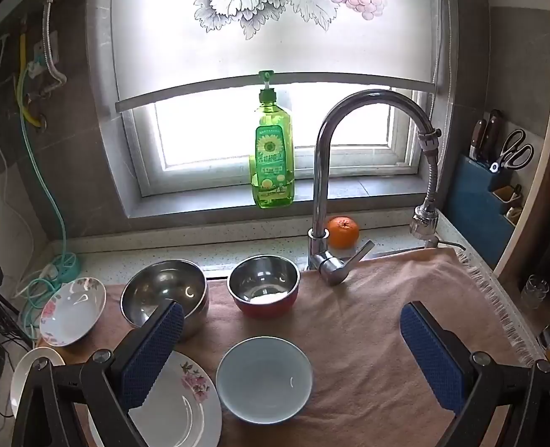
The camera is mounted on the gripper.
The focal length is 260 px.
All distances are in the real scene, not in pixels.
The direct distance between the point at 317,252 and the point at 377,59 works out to 18.0 inches.
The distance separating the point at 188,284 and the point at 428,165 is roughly 26.0 inches.
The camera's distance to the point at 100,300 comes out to 16.1 inches.
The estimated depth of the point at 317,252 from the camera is 17.9 inches.
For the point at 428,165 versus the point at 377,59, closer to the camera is the point at 377,59.
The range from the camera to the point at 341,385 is 11.0 inches.
